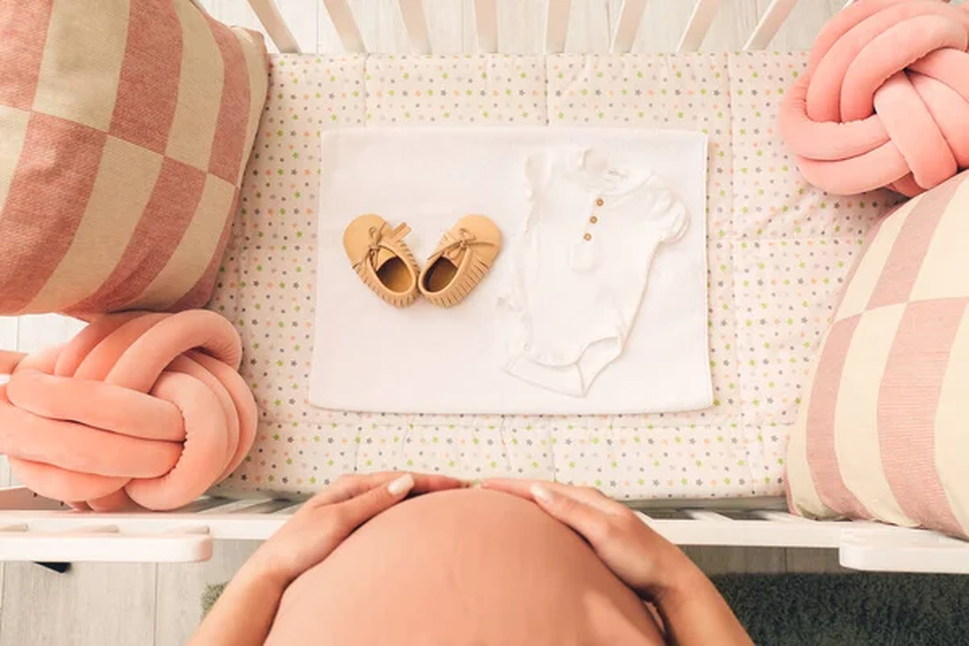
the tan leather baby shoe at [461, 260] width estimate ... 0.07 meters
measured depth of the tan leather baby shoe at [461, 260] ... 1.20 meters
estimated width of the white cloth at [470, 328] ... 0.48 meters
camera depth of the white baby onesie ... 1.22 meters
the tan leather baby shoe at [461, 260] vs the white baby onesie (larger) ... the white baby onesie
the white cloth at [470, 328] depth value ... 1.22 meters
